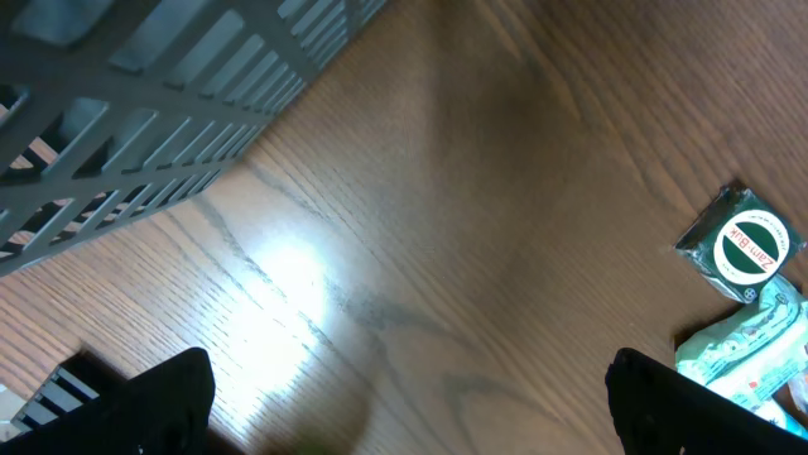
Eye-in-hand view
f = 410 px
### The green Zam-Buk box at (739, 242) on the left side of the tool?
Nope.

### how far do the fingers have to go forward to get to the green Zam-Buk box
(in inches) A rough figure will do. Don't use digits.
Eight inches.

